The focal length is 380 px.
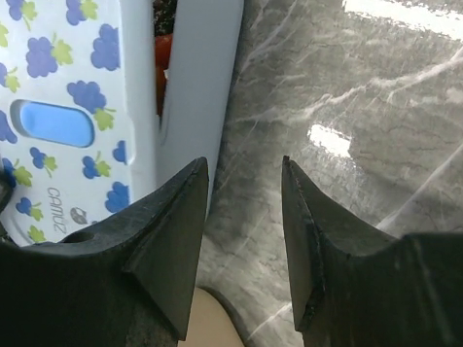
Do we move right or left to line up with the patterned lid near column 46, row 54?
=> left
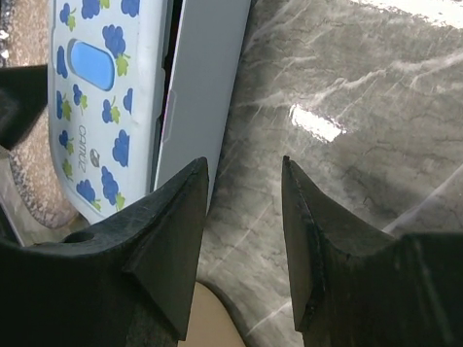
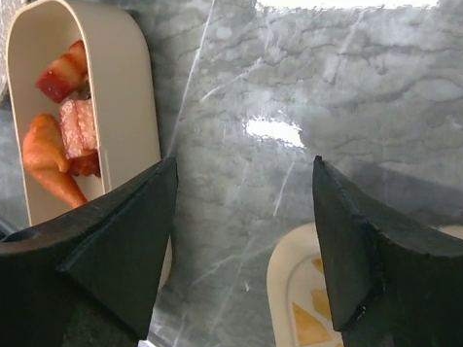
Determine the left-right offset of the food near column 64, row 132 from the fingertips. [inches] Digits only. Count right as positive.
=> -4
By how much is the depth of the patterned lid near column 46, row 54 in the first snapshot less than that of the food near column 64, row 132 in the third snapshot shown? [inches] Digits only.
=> 2
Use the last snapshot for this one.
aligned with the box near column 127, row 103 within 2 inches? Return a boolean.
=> False
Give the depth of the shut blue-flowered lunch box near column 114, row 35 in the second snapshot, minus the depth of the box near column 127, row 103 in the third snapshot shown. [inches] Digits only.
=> -1
